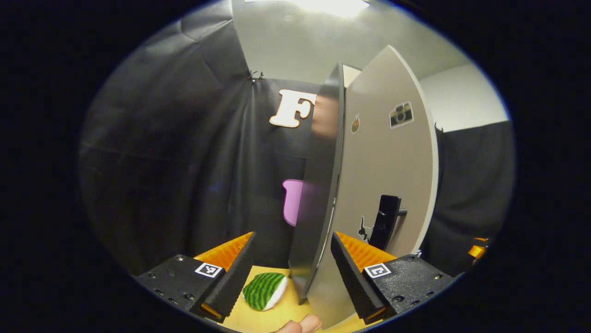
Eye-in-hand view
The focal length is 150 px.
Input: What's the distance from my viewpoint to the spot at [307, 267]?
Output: Roughly 340 millimetres from the viewpoint.
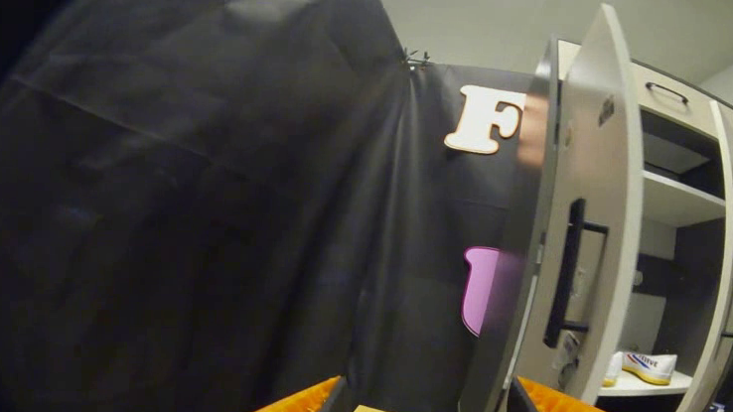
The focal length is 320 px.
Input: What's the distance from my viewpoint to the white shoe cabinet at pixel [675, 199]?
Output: Roughly 427 millimetres from the viewpoint.
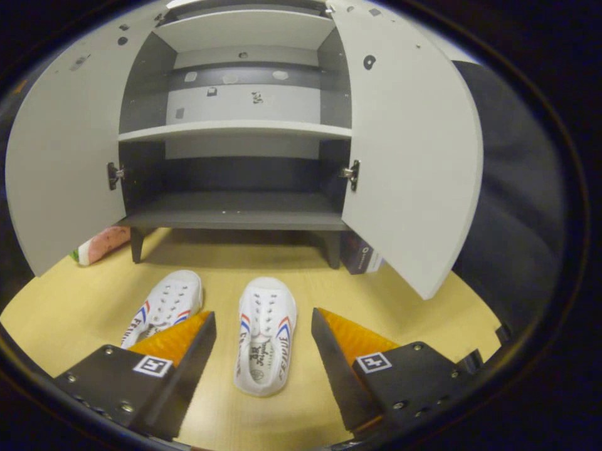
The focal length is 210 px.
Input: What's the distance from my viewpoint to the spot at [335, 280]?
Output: Roughly 394 millimetres from the viewpoint.
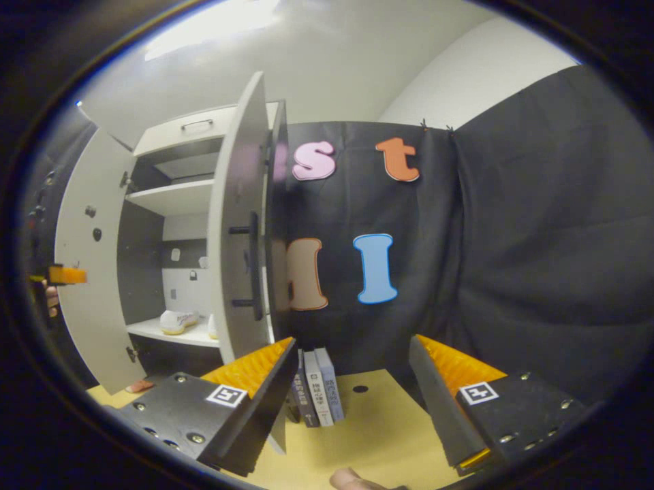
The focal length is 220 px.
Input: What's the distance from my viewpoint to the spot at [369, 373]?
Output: Roughly 789 millimetres from the viewpoint.
